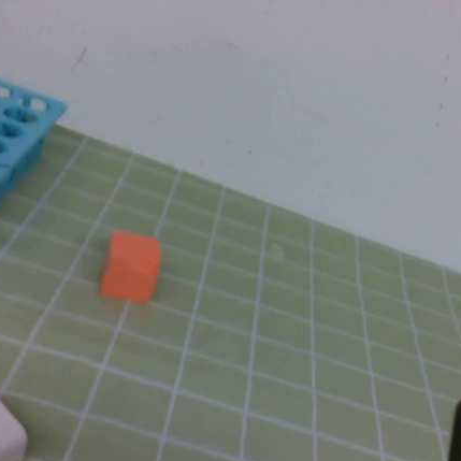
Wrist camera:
**Estimate depth: the orange cube at (132, 265). Report lengths in m. Just the number.**
0.468

**Width across the orange cube at (132, 265), please. Report lengths in m. Just the number.**
0.038

